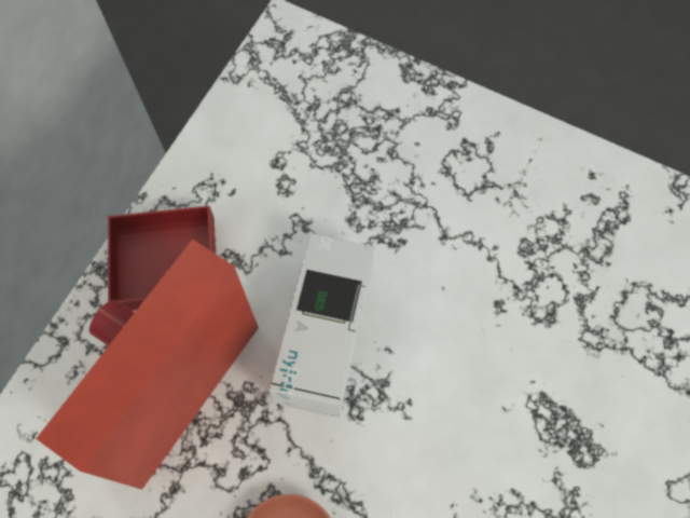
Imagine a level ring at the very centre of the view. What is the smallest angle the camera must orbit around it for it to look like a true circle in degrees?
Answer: 21
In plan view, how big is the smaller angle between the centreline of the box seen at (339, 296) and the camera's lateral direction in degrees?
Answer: 77
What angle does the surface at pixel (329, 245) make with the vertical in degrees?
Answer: 90
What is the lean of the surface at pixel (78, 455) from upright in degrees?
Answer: 90
